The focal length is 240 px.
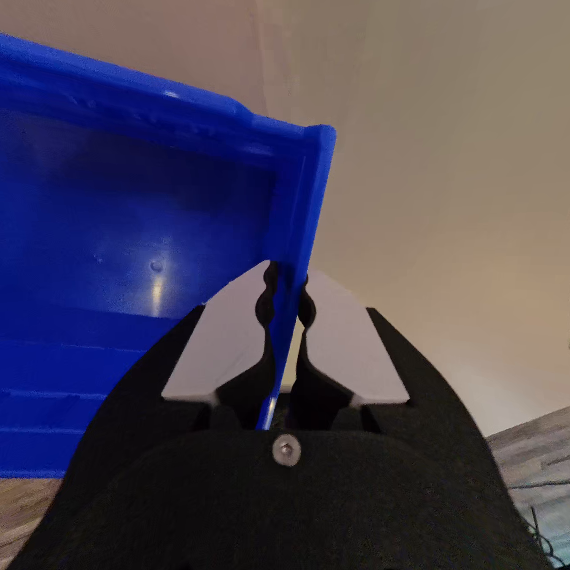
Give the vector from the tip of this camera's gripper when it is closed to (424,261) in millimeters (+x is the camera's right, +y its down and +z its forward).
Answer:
(129, -11, 79)

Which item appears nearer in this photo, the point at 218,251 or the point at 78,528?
the point at 78,528

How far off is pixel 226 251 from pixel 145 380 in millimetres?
138

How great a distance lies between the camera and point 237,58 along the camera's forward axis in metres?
0.151

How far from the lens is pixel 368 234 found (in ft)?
0.678

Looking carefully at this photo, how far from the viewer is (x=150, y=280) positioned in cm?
19.7

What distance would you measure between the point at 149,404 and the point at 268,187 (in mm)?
155

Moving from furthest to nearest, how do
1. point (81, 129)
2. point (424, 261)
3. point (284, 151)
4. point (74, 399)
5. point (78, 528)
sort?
point (424, 261), point (74, 399), point (81, 129), point (284, 151), point (78, 528)

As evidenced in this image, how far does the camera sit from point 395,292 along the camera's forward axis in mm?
234

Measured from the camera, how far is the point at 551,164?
0.637ft

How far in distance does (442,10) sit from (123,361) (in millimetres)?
342

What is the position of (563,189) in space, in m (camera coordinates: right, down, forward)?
(0.237, -0.081, 0.204)

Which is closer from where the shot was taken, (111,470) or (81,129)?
(111,470)

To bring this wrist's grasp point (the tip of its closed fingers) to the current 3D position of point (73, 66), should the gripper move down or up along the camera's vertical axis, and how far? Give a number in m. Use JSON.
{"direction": "up", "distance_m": 0.061}

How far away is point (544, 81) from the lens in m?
0.170

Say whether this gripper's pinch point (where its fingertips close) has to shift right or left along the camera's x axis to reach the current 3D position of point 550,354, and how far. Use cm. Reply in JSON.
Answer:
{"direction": "right", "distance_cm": 31.8}

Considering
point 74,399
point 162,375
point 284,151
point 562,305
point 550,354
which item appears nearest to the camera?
point 162,375

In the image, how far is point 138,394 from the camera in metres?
0.063

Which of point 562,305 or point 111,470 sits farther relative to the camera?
point 562,305

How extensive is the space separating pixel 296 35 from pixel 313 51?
0.044 ft

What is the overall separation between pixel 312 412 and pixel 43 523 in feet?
0.733

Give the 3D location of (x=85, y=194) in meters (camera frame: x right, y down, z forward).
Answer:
(-0.138, -0.063, 0.166)

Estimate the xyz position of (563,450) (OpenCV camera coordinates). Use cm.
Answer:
(211.1, 125.6, 181.1)

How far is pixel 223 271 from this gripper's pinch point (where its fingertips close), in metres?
0.077

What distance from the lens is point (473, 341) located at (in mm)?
268

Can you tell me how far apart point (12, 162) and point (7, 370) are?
5.98 inches

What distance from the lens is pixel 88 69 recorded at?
0.079 metres
